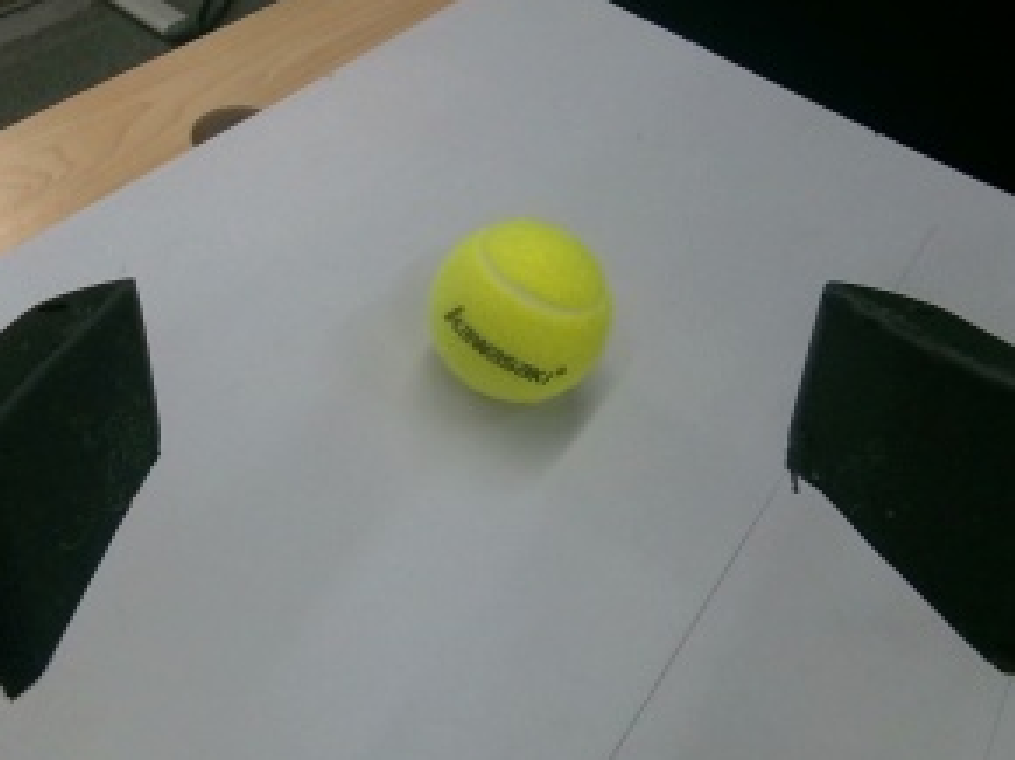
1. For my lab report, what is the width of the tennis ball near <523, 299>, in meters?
0.062
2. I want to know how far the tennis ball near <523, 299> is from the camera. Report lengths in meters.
0.249
